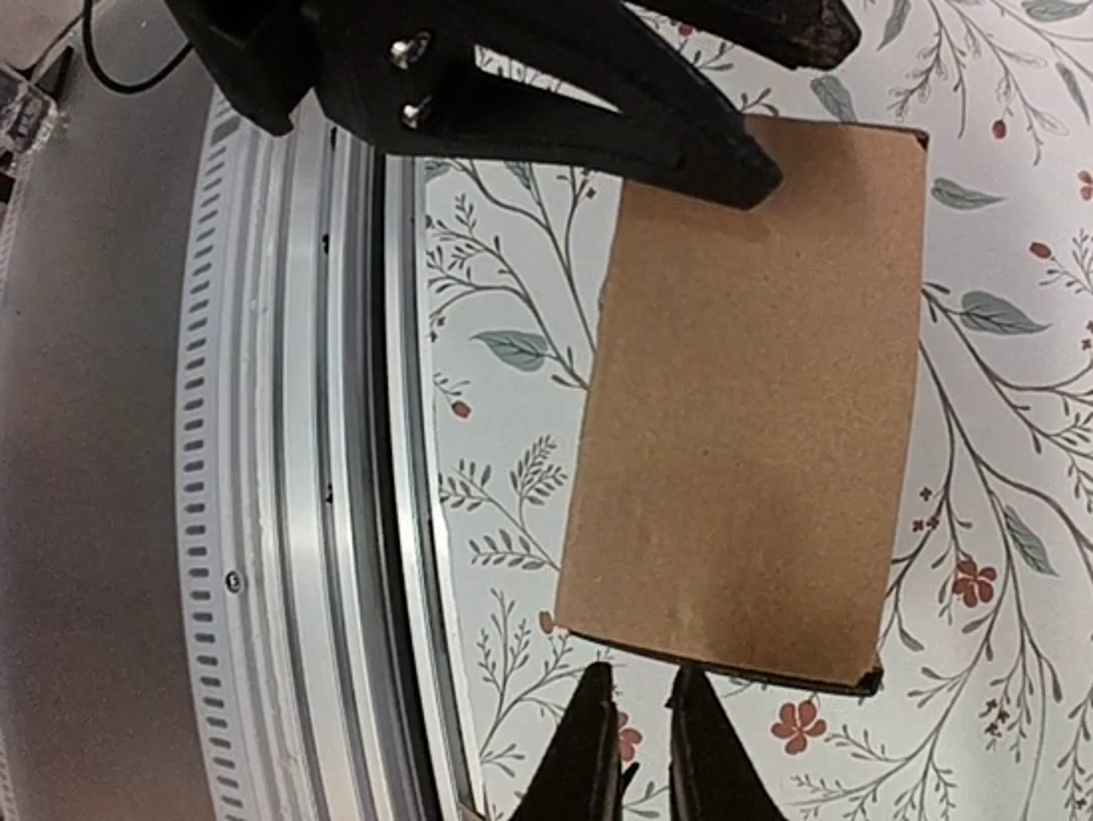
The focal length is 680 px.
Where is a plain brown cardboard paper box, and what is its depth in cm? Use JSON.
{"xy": [753, 401], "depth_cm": 12.1}
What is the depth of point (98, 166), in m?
0.417
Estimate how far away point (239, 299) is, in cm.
31.2
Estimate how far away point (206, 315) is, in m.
0.319
